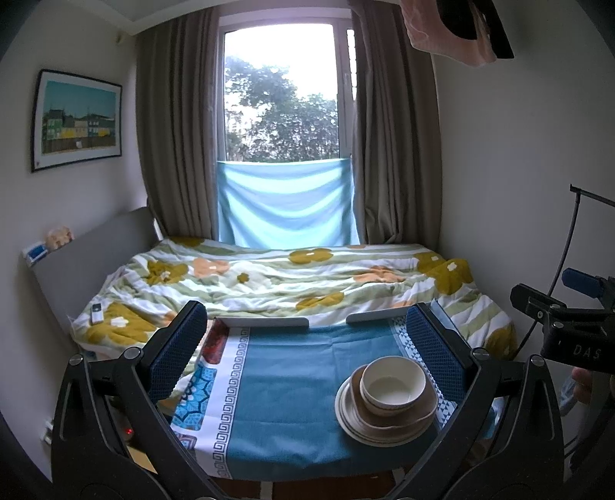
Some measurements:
Compute the depth of the flowered quilt at (292, 277) in camera coordinates. Answer in meters. Round it. Looks like 1.2 m.
how far is the spot at pixel (264, 65) from the blue-clothed table at (292, 389) in real life
Answer in meters. Round it. The distance is about 1.9 m.
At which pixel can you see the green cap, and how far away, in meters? I can't see the green cap here.
how far between the spot at pixel (165, 259) and the spot at pixel (162, 90)
Answer in meters. Round it. It's about 1.2 m.
